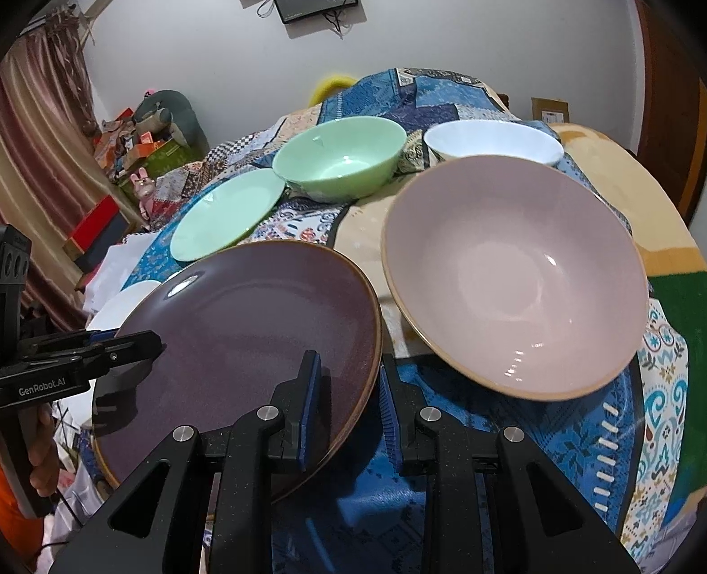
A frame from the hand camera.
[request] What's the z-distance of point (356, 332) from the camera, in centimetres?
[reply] about 13.4 cm
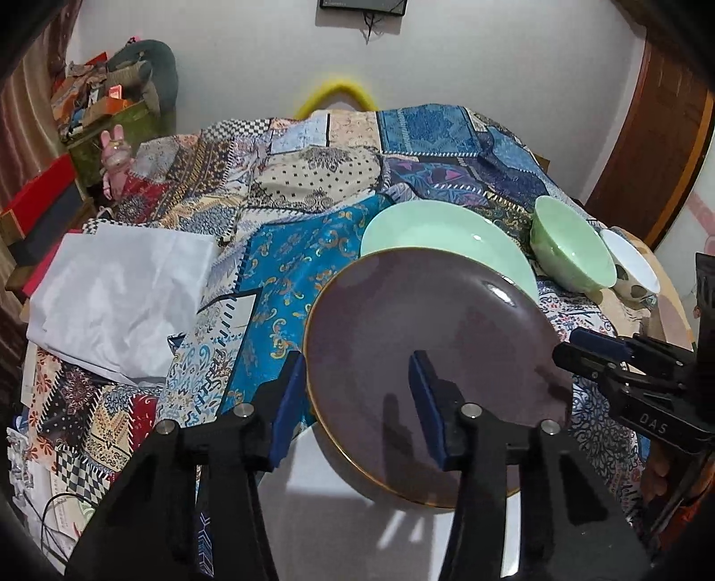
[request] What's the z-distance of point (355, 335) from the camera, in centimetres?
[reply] about 16.7 cm
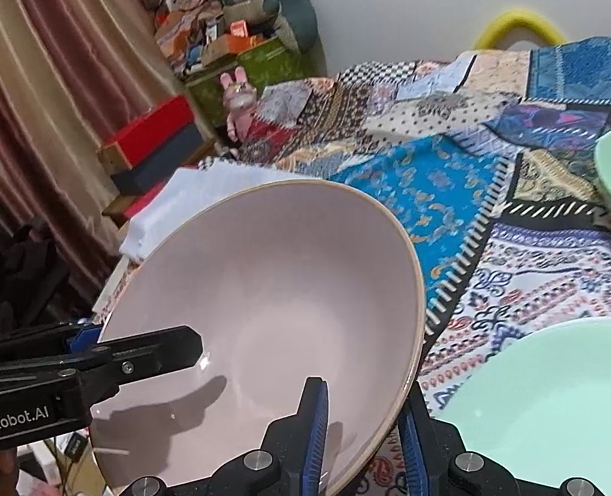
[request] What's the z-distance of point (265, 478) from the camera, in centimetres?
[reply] about 6.8 cm
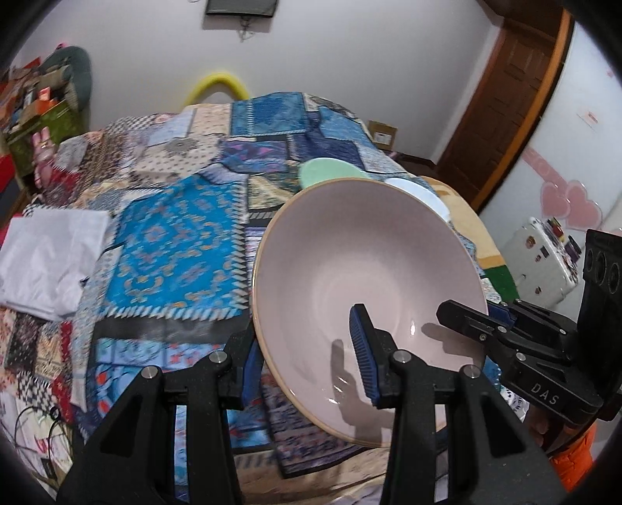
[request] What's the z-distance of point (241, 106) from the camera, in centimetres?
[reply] about 71.0 cm
